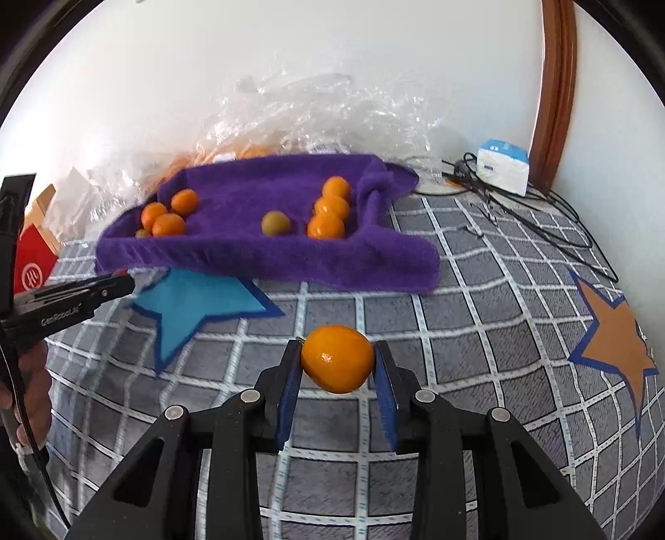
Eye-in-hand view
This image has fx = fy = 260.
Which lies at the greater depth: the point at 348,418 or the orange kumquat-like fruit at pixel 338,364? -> the point at 348,418
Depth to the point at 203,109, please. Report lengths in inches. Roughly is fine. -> 15 in
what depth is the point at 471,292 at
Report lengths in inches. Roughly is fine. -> 7 in
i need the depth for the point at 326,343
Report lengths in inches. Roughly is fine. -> 4 in
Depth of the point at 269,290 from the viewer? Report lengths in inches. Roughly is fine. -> 8 in
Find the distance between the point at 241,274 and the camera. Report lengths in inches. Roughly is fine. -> 8 in
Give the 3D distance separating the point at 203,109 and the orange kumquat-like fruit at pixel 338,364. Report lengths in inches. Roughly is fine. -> 22 in
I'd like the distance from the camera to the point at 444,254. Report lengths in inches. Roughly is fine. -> 9 in
